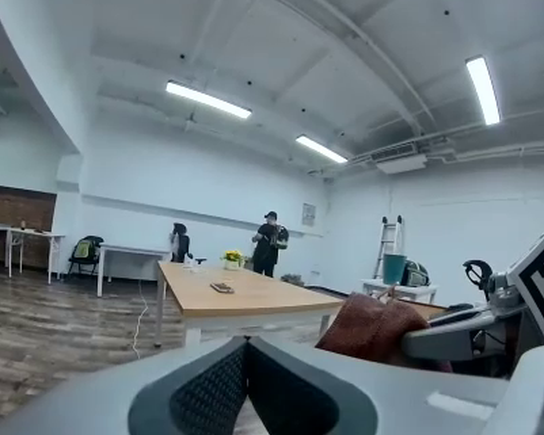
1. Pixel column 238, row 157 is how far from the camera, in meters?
4.160 meters
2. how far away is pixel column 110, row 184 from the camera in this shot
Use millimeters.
2819 millimeters
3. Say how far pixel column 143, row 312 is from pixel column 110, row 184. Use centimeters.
225.6 centimeters
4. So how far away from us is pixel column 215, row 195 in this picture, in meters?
3.864 meters
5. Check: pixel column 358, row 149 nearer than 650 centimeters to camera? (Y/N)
Y
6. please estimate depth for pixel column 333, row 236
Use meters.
5.193 meters
